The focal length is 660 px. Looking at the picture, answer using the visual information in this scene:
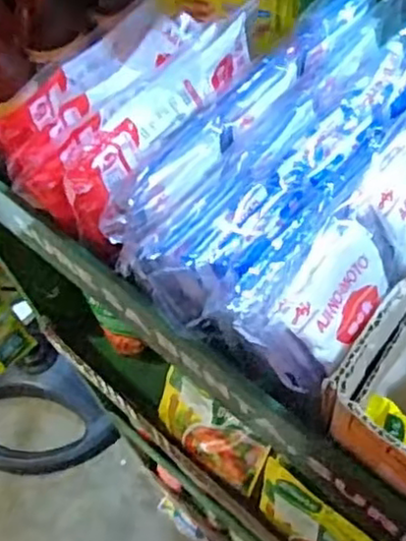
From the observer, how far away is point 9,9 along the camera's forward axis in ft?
1.166

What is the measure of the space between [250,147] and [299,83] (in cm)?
4.9

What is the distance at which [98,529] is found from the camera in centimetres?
141.9

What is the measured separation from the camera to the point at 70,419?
147.6cm

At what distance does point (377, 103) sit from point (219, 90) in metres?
0.080

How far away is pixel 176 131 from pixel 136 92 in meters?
0.027

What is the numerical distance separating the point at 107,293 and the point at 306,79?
154mm

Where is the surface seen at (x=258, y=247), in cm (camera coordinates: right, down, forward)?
(2.5, -1.0, 29.9)

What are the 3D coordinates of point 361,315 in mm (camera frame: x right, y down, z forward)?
(66, 19, 273)

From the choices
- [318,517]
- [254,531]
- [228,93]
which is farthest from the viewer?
[254,531]

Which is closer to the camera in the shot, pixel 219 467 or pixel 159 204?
pixel 159 204

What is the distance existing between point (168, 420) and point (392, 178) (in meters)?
0.374

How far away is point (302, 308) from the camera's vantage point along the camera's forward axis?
25.5cm

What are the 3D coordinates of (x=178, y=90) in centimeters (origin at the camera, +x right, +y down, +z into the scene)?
(-1.2, -8.9, 33.4)

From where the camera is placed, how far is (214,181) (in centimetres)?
31.6

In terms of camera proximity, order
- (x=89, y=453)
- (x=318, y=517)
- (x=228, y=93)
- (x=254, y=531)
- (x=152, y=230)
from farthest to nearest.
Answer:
1. (x=89, y=453)
2. (x=254, y=531)
3. (x=318, y=517)
4. (x=228, y=93)
5. (x=152, y=230)

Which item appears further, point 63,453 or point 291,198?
point 63,453

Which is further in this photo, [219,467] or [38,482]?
[38,482]

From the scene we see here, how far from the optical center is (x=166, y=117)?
1.089 feet

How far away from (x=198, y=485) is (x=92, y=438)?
0.949 m

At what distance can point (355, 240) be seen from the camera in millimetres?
268

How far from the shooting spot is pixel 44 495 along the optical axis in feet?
4.870

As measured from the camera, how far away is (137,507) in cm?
139.9
